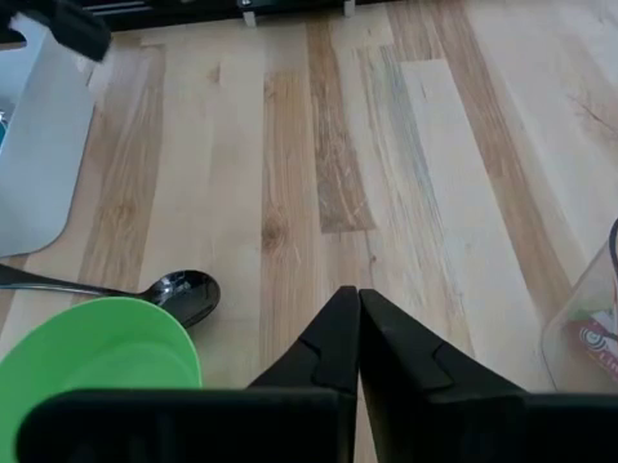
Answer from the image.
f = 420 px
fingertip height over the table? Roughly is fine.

6 in

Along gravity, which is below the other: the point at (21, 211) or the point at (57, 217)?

the point at (57, 217)

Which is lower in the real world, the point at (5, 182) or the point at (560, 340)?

the point at (560, 340)

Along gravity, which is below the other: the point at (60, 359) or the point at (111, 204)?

the point at (111, 204)

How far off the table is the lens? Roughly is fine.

10 in

